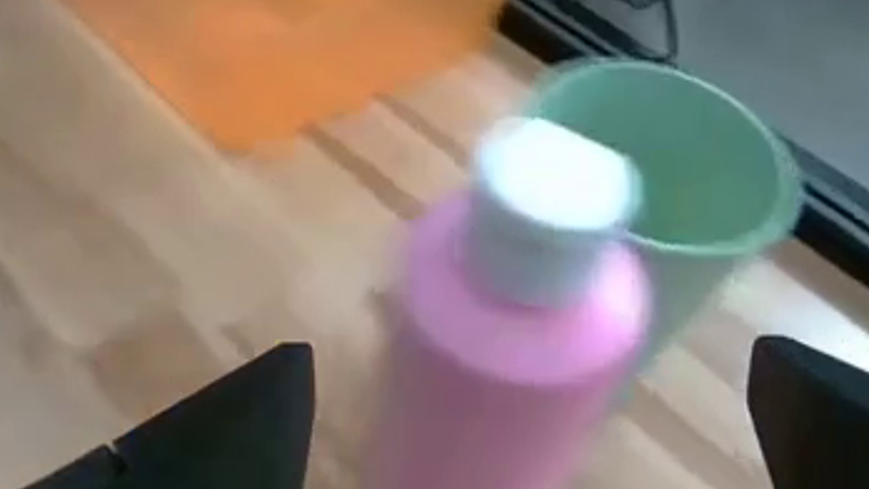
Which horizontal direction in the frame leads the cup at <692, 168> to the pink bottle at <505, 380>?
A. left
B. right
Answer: A. left
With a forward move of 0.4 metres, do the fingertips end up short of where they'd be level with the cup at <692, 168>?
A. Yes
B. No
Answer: B. No
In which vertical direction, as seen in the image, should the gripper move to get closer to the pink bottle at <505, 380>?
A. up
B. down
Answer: B. down
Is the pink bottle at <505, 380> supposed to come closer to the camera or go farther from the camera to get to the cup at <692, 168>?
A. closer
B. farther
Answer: B. farther
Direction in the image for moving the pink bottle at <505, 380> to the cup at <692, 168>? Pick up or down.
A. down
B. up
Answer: B. up
